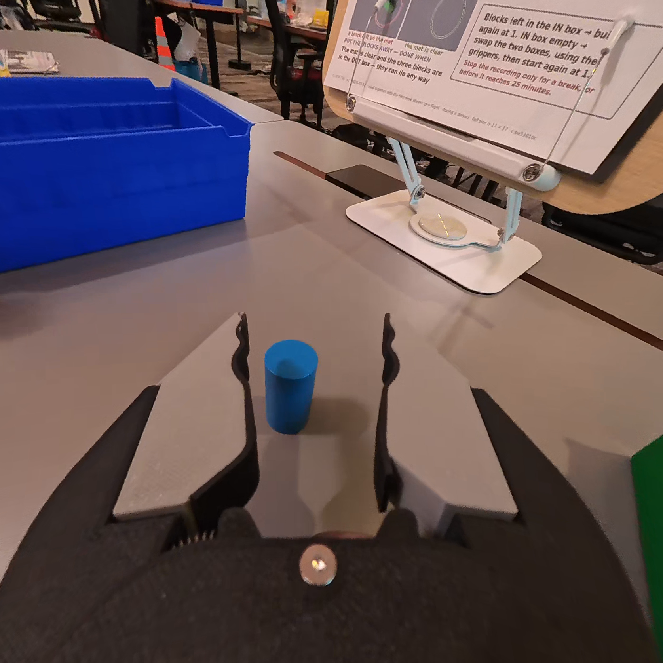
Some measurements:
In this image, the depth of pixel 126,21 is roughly 5.4 ft.
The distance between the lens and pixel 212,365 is 0.3 ft.
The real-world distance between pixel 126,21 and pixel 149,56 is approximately 6.7 ft.
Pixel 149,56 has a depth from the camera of 10.5 ft.
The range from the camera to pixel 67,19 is 14.4 ft.
